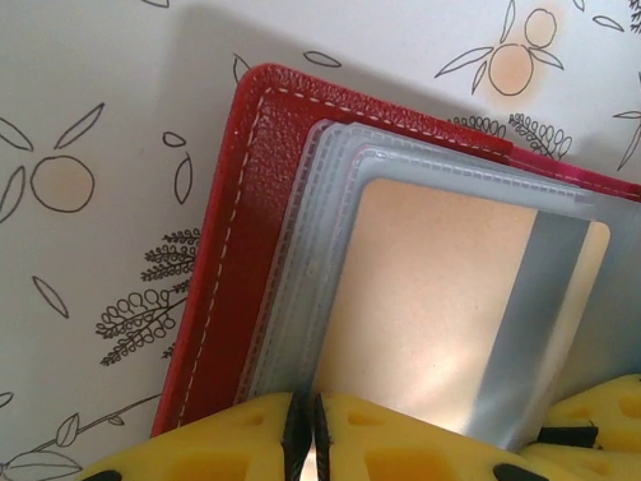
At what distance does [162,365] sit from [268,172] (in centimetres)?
4.1

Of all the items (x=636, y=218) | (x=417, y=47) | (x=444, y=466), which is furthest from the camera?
(x=636, y=218)

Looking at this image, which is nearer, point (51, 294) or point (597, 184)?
point (51, 294)

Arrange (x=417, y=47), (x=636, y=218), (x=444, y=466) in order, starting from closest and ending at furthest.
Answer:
(x=444, y=466), (x=417, y=47), (x=636, y=218)

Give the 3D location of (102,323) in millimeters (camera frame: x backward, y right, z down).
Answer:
(-83, -37, 14)

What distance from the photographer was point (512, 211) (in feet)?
0.33

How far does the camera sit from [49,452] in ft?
0.28

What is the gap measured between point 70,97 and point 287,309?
0.05 meters

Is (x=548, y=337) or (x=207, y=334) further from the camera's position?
(x=548, y=337)

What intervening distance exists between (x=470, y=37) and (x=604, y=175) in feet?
0.17

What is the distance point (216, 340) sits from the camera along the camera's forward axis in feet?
0.27

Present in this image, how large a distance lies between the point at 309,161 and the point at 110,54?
0.04 meters

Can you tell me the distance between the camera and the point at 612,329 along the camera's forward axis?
12.6 centimetres

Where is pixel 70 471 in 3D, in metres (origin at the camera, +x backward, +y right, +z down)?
(-0.086, -0.044, 0.041)

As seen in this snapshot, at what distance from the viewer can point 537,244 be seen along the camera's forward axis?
0.10 meters

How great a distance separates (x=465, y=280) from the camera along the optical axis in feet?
0.32

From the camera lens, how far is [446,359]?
101mm

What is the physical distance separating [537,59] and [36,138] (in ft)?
0.32

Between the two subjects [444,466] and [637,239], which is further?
[637,239]

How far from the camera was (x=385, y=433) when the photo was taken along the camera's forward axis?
7.3cm

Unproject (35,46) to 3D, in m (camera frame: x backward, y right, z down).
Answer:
(-0.071, -0.042, -0.029)

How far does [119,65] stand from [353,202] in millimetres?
44

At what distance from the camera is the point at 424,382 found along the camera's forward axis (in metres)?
0.10
